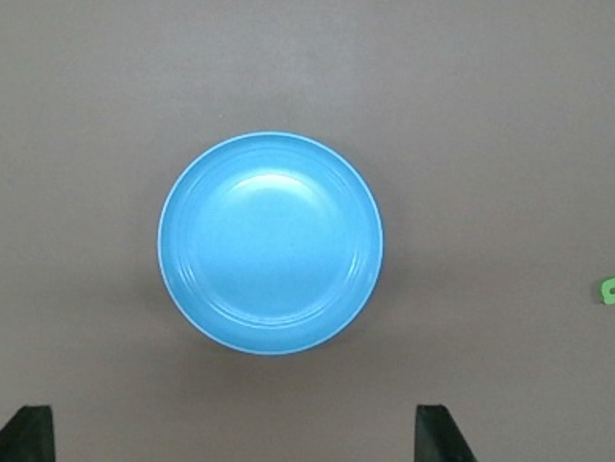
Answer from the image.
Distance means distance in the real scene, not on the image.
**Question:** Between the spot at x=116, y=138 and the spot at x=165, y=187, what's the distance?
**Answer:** 63 mm

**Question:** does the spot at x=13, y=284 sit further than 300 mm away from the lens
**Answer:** Yes

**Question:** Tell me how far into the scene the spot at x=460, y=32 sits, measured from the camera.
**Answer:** 547 mm

